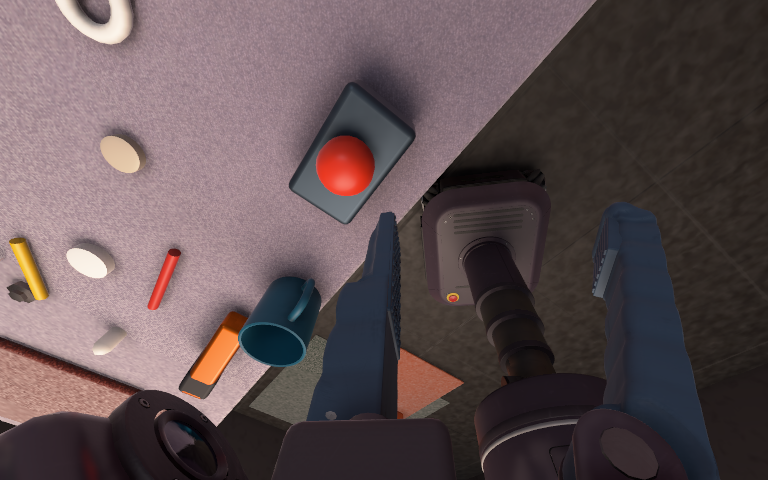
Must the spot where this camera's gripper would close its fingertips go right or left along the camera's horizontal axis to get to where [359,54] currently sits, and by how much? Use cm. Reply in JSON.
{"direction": "left", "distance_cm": 3.4}

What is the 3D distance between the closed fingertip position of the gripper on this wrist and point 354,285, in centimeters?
7.9

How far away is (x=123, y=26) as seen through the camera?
0.890 ft

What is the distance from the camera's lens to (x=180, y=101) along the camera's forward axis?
0.316 metres

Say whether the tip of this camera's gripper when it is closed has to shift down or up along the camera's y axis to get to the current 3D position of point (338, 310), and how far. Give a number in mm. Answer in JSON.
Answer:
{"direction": "down", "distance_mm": 34}

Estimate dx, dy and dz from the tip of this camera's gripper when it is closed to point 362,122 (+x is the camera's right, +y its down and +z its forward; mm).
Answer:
(-30, -104, 64)

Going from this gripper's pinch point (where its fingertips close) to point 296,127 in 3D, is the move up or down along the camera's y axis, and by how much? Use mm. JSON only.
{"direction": "up", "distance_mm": 121}

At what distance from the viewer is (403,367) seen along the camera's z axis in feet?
5.519

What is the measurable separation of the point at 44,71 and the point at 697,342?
7.716ft

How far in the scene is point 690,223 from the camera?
3.657 ft

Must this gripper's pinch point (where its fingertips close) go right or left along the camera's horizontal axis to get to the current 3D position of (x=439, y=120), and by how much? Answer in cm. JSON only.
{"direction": "right", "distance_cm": 4.9}

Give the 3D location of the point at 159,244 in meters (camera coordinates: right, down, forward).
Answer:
(-0.330, 0.007, 0.423)

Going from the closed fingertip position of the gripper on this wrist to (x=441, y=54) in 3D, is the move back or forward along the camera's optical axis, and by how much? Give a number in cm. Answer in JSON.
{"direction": "forward", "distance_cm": 7.4}

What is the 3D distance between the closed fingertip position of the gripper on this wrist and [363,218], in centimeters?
18.0

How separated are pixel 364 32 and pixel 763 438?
7.980ft

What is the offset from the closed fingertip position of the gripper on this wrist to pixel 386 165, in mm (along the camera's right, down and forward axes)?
(-8, -70, 85)

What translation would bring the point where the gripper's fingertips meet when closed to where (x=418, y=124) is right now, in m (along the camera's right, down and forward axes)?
(0.027, -0.120, 0.109)

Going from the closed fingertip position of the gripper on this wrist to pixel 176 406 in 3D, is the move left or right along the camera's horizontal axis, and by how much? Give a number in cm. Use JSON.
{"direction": "left", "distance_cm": 7.1}

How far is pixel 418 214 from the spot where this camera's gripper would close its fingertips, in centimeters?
98.0

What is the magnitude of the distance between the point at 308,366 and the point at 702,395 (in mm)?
2255
